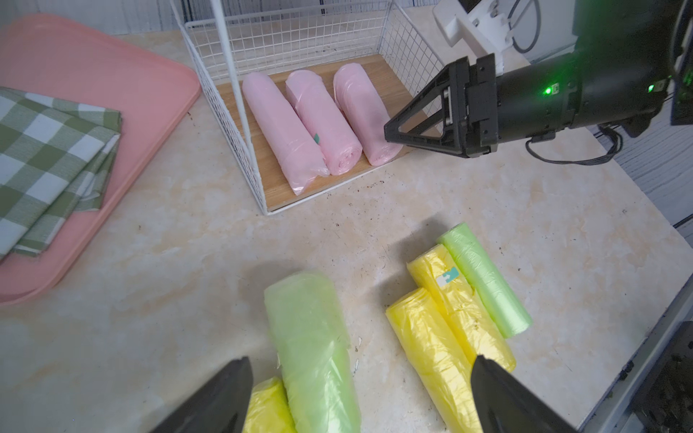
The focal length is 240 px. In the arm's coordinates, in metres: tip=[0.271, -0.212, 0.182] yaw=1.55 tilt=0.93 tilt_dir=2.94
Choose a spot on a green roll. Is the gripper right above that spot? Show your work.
Green roll: pixel (506, 310)
Where the gripper would land: (321, 358)
Gap right in the image ≈ 0.196 m
Gap up in the image ≈ 0.042 m
Image right, in the arm's axes = (cos(yaw), sin(yaw)) = (cos(1.55), sin(1.55)) = (0.021, 1.000)
Image up, in the arm's axes = (-sin(yaw), cos(yaw)) = (-1.000, 0.021)
Move = gap right × image right + gap up × image up = 0.196 × (0.021, 1.000) + 0.042 × (-1.000, 0.021) = (-0.038, 0.197) m
Goal = tip + move = (0.271, -0.212) + (-0.038, 0.197) = (0.233, -0.015) m
Length of the move = √((-0.038)² + 0.197²) = 0.201 m
Lined up (within 0.02 m)? 0.201 ≥ 0.02, so no
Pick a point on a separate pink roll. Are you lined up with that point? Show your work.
Separate pink roll: pixel (321, 116)
Where the gripper would land: (321, 358)
Gap right in the image ≈ -0.015 m
Gap up in the image ≈ 0.240 m
Image right, in the arm's axes = (cos(yaw), sin(yaw)) = (cos(1.55), sin(1.55)) = (0.021, 1.000)
Image up, in the arm's axes = (-sin(yaw), cos(yaw)) = (-1.000, 0.021)
Move = gap right × image right + gap up × image up = -0.015 × (0.021, 1.000) + 0.240 × (-1.000, 0.021) = (-0.240, -0.010) m
Goal = tip + move = (0.271, -0.212) + (-0.240, -0.010) = (0.031, -0.222) m
Length of the move = √((-0.240)² + (-0.010)²) = 0.240 m
Lined up (within 0.02 m)? 0.240 ≥ 0.02, so no
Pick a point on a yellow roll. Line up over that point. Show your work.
Yellow roll: pixel (434, 271)
Where the gripper would land: (321, 358)
Gap right in the image ≈ 0.115 m
Gap up in the image ≈ 0.076 m
Image right, in the arm's axes = (cos(yaw), sin(yaw)) = (cos(1.55), sin(1.55)) = (0.021, 1.000)
Image up, in the arm's axes = (-sin(yaw), cos(yaw)) = (-1.000, 0.021)
Move = gap right × image right + gap up × image up = 0.115 × (0.021, 1.000) + 0.076 × (-1.000, 0.021) = (-0.074, 0.117) m
Goal = tip + move = (0.271, -0.212) + (-0.074, 0.117) = (0.197, -0.095) m
Length of the move = √((-0.074)² + 0.117²) = 0.138 m
Lined up before moving (within 0.02 m)? 0.138 ≥ 0.02, so no
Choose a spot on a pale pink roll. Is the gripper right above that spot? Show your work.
Pale pink roll: pixel (357, 98)
Where the gripper would land: (321, 358)
Gap right in the image ≈ 0.029 m
Gap up in the image ≈ 0.284 m
Image right, in the arm's axes = (cos(yaw), sin(yaw)) = (cos(1.55), sin(1.55)) = (0.021, 1.000)
Image up, in the arm's axes = (-sin(yaw), cos(yaw)) = (-1.000, 0.021)
Move = gap right × image right + gap up × image up = 0.029 × (0.021, 1.000) + 0.284 × (-1.000, 0.021) = (-0.283, 0.035) m
Goal = tip + move = (0.271, -0.212) + (-0.283, 0.035) = (-0.012, -0.177) m
Length of the move = √((-0.283)² + 0.035²) = 0.285 m
Lined up (within 0.02 m)? 0.285 ≥ 0.02, so no
